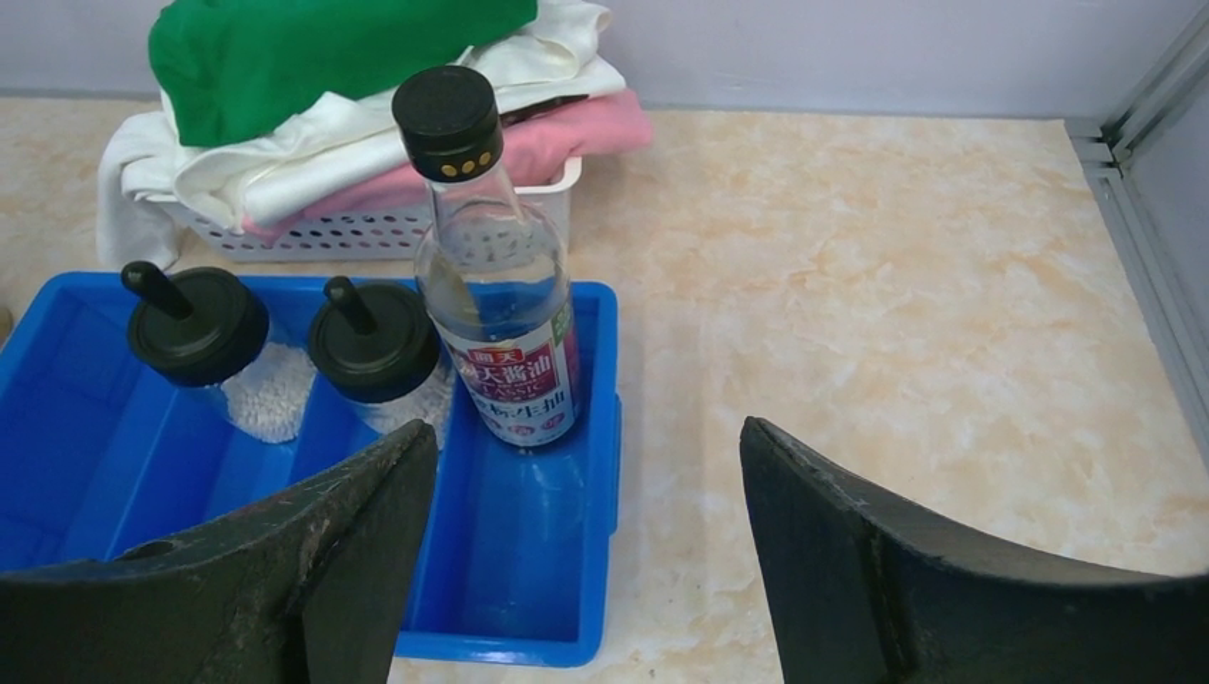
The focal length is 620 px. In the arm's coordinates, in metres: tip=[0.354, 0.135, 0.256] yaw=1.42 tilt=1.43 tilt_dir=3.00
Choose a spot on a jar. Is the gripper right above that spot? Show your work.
Jar: pixel (207, 338)
Where the gripper would land: (608, 572)
Error right in the picture ≈ -0.202 m
Error up in the picture ≈ 0.108 m
Picture right, in the arm's axes = (cos(yaw), sin(yaw)) = (cos(1.42), sin(1.42)) = (0.150, 0.989)
Picture up, in the arm's axes = (-sin(yaw), cos(yaw)) = (-0.989, 0.150)
Move = error right × picture right + error up × picture up = -0.202 × (0.150, 0.989) + 0.108 × (-0.989, 0.150) = (-0.137, -0.184) m
Goal = tip + move = (0.354, 0.135) + (-0.137, -0.184) = (0.217, -0.049) m
Length of the move = √((-0.137)² + (-0.184)²) = 0.229 m
Lined up (within 0.02 m)? 0.229 ≥ 0.02, so no
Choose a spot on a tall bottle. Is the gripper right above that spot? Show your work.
Tall bottle: pixel (492, 278)
Where the gripper would land: (608, 572)
Error right in the picture ≈ -0.042 m
Error up in the picture ≈ 0.089 m
Picture right, in the arm's axes = (cos(yaw), sin(yaw)) = (cos(1.42), sin(1.42)) = (0.150, 0.989)
Picture up, in the arm's axes = (-sin(yaw), cos(yaw)) = (-0.989, 0.150)
Move = error right × picture right + error up × picture up = -0.042 × (0.150, 0.989) + 0.089 × (-0.989, 0.150) = (-0.094, -0.028) m
Goal = tip + move = (0.354, 0.135) + (-0.094, -0.028) = (0.260, 0.107) m
Length of the move = √((-0.094)² + (-0.028)²) = 0.098 m
Lined up (within 0.02 m)? 0.098 ≥ 0.02, so no
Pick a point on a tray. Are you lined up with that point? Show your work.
Tray: pixel (99, 488)
Where the gripper would land: (608, 572)
Error right in the picture ≈ -0.328 m
Error up in the picture ≈ 0.069 m
Picture right, in the arm's axes = (cos(yaw), sin(yaw)) = (cos(1.42), sin(1.42)) = (0.150, 0.989)
Picture up, in the arm's axes = (-sin(yaw), cos(yaw)) = (-0.989, 0.150)
Move = error right × picture right + error up × picture up = -0.328 × (0.150, 0.989) + 0.069 × (-0.989, 0.150) = (-0.117, -0.314) m
Goal = tip + move = (0.354, 0.135) + (-0.117, -0.314) = (0.237, -0.179) m
Length of the move = √((-0.117)² + (-0.314)²) = 0.335 m
Lined up (within 0.02 m)? 0.335 ≥ 0.02, so no
